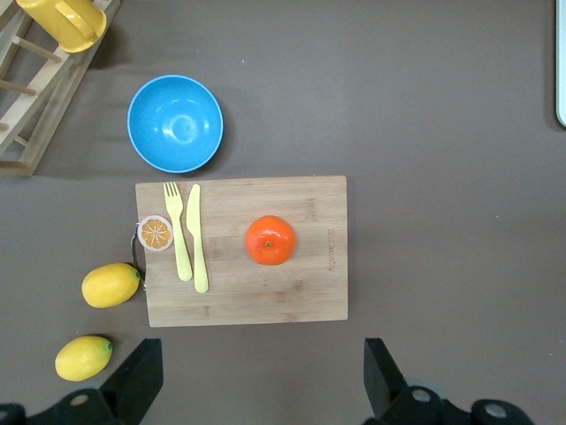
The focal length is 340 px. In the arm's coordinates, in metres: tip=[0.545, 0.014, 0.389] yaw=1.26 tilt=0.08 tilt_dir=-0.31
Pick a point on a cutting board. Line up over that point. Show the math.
Cutting board: pixel (303, 289)
Going straight down, the gripper lands at: (279, 216)
Error right in the image ≈ 0.036 m
Error up in the image ≈ -0.125 m
Image right, in the arm's axes = (cos(yaw), sin(yaw)) = (cos(1.26), sin(1.26)) = (0.306, 0.952)
Image up, in the arm's axes = (-sin(yaw), cos(yaw)) = (-0.952, 0.306)
Move = error right × image right + error up × image up = 0.036 × (0.306, 0.952) + (-0.125) × (-0.952, 0.306) = (0.130, -0.004) m
Target = tip + move = (0.545, 0.014) + (0.130, -0.004) = (0.675, 0.010) m
Length of the move = √(0.130² + (-0.004)²) = 0.130 m
Lined up before the move (within 0.02 m)? 0.130 ≥ 0.02, so no
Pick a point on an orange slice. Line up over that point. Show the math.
Orange slice: pixel (154, 229)
Going straight down, the gripper lands at: (279, 216)
Error right in the image ≈ -0.197 m
Error up in the image ≈ -0.018 m
Image right, in the arm's axes = (cos(yaw), sin(yaw)) = (cos(1.26), sin(1.26)) = (0.306, 0.952)
Image up, in the arm's axes = (-sin(yaw), cos(yaw)) = (-0.952, 0.306)
Move = error right × image right + error up × image up = -0.197 × (0.306, 0.952) + (-0.018) × (-0.952, 0.306) = (-0.043, -0.193) m
Target = tip + move = (0.545, 0.014) + (-0.043, -0.193) = (0.502, -0.179) m
Length of the move = √((-0.043)² + (-0.193)²) = 0.198 m
Lined up before the move (within 0.02 m)? 0.198 ≥ 0.02, so no
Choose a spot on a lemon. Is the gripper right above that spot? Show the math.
Lemon: pixel (110, 283)
Going straight down, the gripper lands at: (279, 216)
Error right in the image ≈ -0.256 m
Error up in the image ≈ -0.093 m
Image right, in the arm's axes = (cos(yaw), sin(yaw)) = (cos(1.26), sin(1.26)) = (0.306, 0.952)
Image up, in the arm's axes = (-sin(yaw), cos(yaw)) = (-0.952, 0.306)
Move = error right × image right + error up × image up = -0.256 × (0.306, 0.952) + (-0.093) × (-0.952, 0.306) = (0.010, -0.272) m
Target = tip + move = (0.545, 0.014) + (0.010, -0.272) = (0.555, -0.258) m
Length of the move = √(0.010² + (-0.272)²) = 0.272 m
Lined up (within 0.02 m)? 0.272 ≥ 0.02, so no
